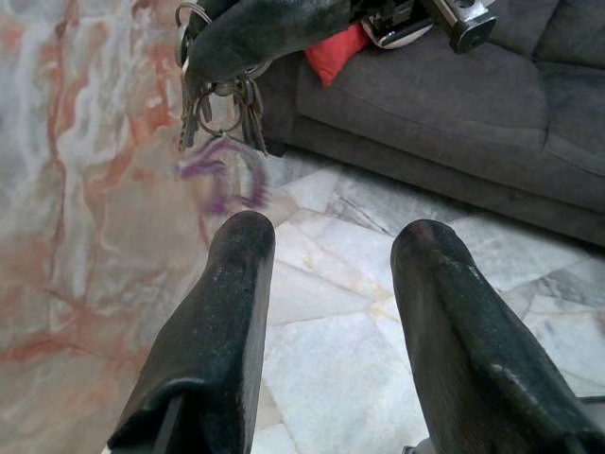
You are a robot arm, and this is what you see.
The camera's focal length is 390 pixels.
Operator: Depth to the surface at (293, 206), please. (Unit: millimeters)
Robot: That's 1214 mm.
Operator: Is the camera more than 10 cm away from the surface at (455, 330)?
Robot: no
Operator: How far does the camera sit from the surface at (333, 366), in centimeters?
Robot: Approximately 89.7 cm.
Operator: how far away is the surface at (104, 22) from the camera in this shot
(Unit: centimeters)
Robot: That's 34.1 cm.
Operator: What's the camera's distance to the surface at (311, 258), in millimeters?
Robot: Looks like 1091 mm.
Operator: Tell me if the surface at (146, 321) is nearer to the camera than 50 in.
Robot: yes
